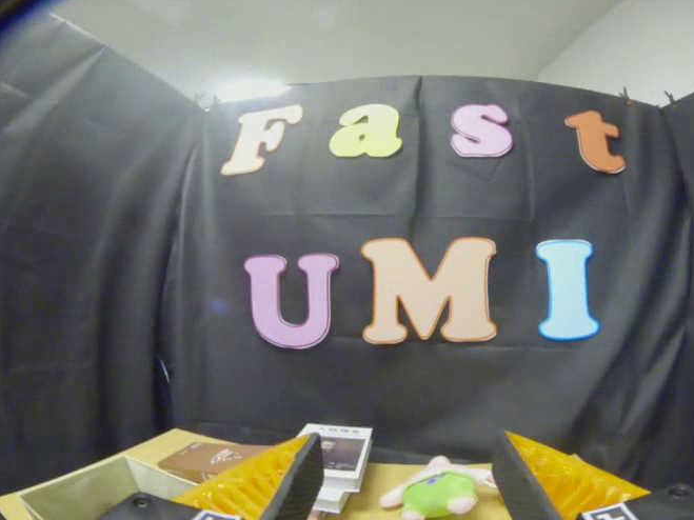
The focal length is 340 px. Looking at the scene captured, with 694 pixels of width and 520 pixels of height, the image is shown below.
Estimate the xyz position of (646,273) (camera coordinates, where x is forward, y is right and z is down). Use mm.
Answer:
(717, 842, 8)

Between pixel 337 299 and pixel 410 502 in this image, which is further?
pixel 337 299

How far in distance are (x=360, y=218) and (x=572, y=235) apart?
2.071 ft

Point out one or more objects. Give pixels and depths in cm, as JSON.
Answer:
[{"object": "flat brown packet", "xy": [202, 459], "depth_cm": 59.0}]

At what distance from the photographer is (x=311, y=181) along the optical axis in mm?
1119

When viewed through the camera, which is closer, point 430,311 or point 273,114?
point 430,311

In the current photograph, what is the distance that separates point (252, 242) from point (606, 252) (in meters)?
1.103

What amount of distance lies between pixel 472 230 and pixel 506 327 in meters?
0.332

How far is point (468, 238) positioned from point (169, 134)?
1.198m

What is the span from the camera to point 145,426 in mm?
891

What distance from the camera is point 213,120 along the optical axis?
4.381 ft

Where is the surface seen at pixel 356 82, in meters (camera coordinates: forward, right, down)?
(1.207, 0.000, -0.812)

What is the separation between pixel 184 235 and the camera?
1153mm

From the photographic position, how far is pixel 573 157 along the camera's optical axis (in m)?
0.884

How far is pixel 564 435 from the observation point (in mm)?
689

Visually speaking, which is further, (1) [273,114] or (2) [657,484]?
(1) [273,114]

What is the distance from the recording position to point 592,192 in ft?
2.774

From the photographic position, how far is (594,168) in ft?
2.804
